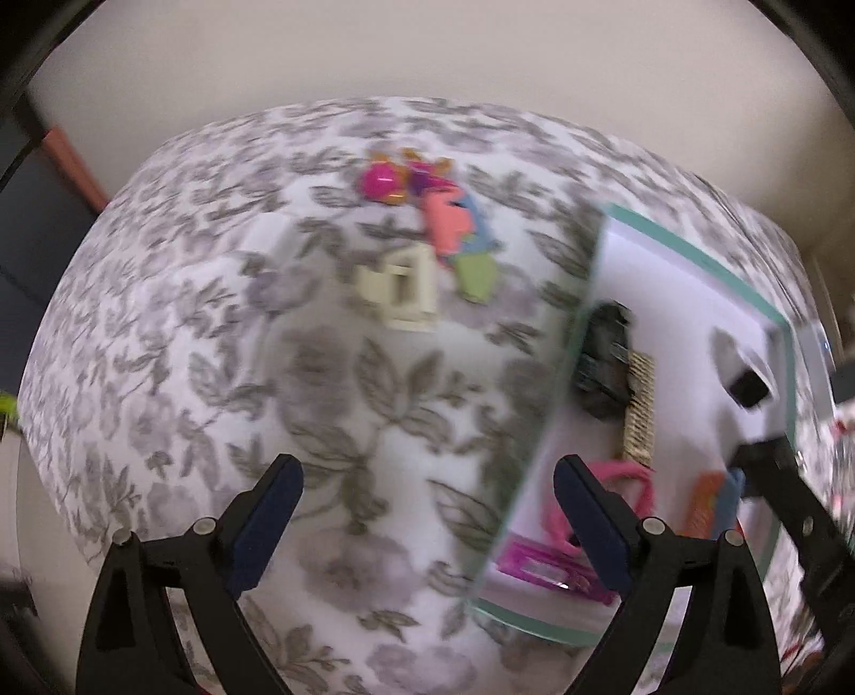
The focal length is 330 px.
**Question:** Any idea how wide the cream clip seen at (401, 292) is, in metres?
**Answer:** 0.053

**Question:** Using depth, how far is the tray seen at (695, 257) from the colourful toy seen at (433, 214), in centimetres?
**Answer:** 22.7

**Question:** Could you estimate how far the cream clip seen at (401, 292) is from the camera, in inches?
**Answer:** 7.8

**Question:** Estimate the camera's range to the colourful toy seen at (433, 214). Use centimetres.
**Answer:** 22.6

